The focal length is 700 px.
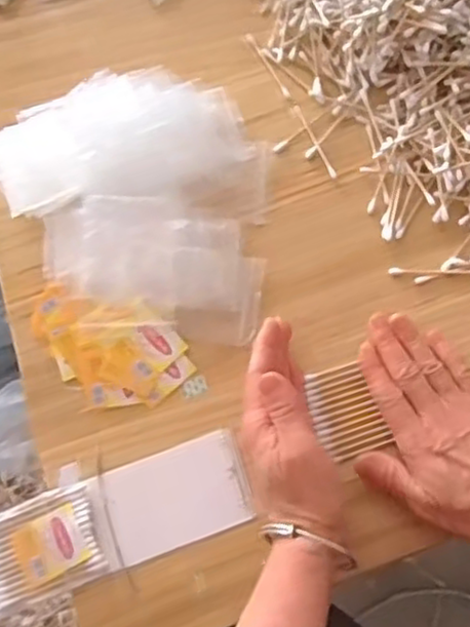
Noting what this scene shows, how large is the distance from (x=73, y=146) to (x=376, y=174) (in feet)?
0.711

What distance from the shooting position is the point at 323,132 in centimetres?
53.4

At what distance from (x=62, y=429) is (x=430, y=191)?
30.9 cm

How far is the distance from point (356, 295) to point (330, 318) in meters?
0.026

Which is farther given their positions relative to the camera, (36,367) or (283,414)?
(36,367)

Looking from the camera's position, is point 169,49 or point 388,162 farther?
point 169,49

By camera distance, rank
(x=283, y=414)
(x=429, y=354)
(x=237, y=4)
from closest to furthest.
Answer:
(x=283, y=414), (x=429, y=354), (x=237, y=4)

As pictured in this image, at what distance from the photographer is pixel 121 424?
50.2cm

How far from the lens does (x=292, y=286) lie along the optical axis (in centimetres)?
50.6

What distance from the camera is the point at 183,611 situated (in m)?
0.486

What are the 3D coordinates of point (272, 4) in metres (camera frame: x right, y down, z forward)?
(0.031, -0.251, 0.564)

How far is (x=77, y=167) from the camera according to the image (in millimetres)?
511

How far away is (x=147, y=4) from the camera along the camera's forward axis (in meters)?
0.593

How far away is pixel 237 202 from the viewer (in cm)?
52.6

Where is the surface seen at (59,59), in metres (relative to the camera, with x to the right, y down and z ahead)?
(-0.143, -0.211, 0.600)

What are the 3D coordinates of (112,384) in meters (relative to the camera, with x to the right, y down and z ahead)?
(-0.081, 0.048, 0.499)

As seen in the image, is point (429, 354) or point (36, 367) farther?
point (36, 367)

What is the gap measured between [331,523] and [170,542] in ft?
0.463

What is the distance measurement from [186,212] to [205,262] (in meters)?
0.040

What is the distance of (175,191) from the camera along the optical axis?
522 millimetres

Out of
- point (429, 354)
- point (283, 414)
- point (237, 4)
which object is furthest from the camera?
point (237, 4)

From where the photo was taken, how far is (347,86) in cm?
54.3

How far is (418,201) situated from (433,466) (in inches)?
7.63
